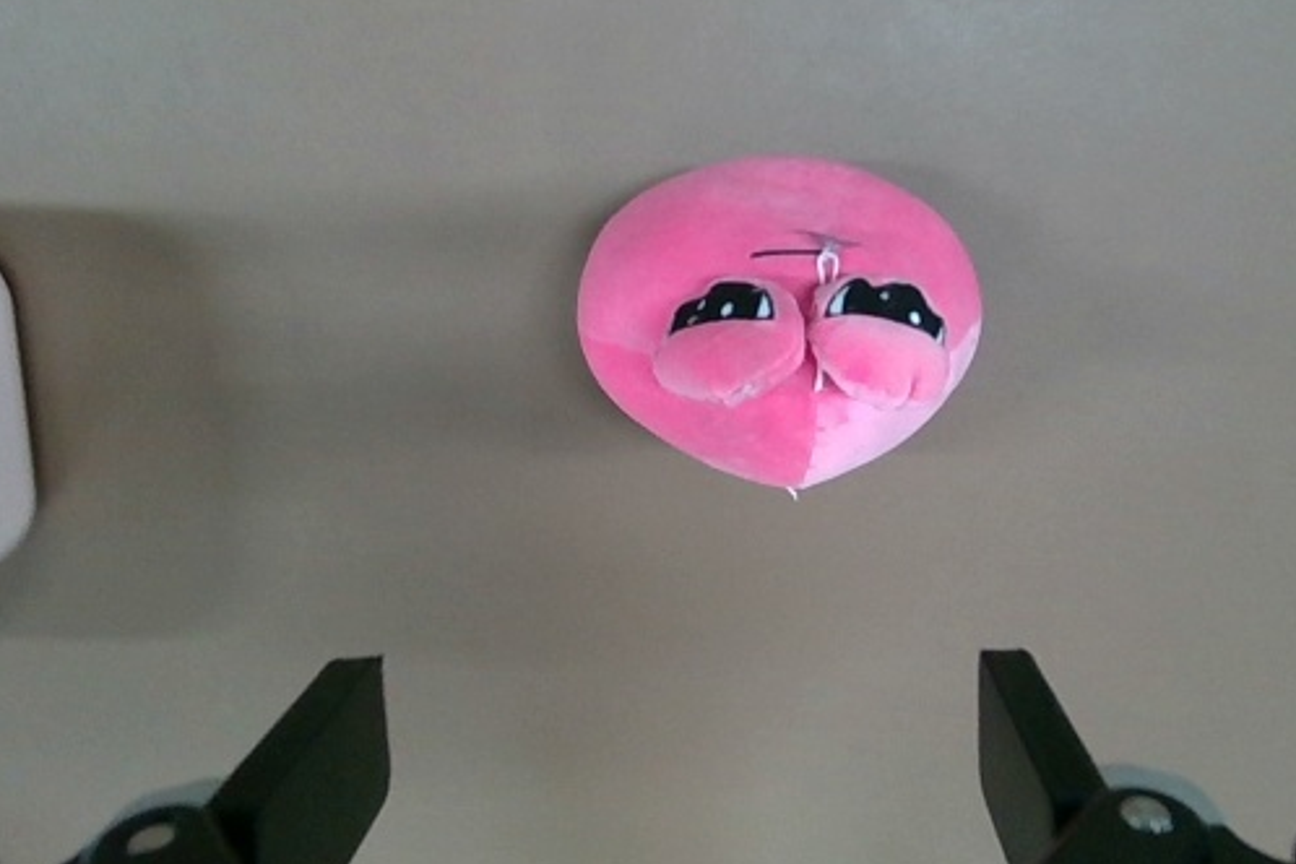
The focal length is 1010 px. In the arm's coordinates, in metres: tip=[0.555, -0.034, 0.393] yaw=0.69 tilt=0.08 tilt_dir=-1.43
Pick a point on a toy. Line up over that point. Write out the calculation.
Toy: at (782, 308)
Going straight down, the gripper lands at: (736, 368)
Offset right in the image ≈ 0.017 m
Offset up in the image ≈ 0.017 m
Image right, in the arm's axes = (cos(yaw), sin(yaw)) = (cos(0.69), sin(0.69)) = (0.771, 0.637)
Image up, in the arm's axes = (-sin(yaw), cos(yaw)) = (-0.637, 0.771)
Move = offset right · image right + offset up · image up = 0.017 · (0.771, 0.637) + 0.017 · (-0.637, 0.771) = (0.002, 0.024) m
Goal = tip + move = (0.555, -0.034) + (0.002, 0.024) = (0.557, -0.010) m
Distance to move = √(0.002² + 0.024²) = 0.024 m
Lined up before moving (within 0.02 m)? 0.024 ≥ 0.02, so no
